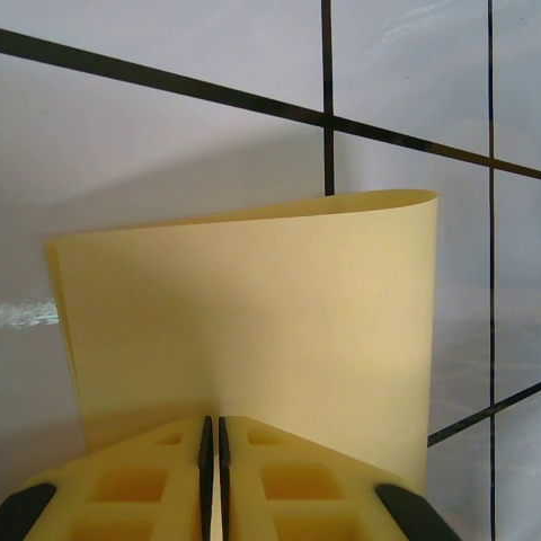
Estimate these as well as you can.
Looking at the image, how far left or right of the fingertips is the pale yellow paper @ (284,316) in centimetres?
right 1.6 centimeters
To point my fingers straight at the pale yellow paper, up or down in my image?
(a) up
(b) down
(a) up
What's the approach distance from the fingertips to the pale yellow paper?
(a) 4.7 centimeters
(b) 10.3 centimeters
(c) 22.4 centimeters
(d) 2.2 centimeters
(d) 2.2 centimeters
